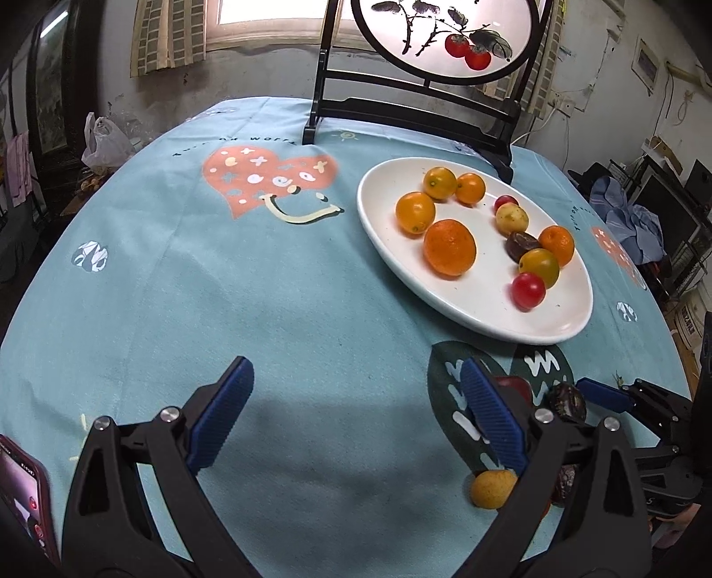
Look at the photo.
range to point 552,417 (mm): 62
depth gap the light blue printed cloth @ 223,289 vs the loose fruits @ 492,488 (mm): 73
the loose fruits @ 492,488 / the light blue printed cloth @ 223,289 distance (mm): 209
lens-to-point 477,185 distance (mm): 278
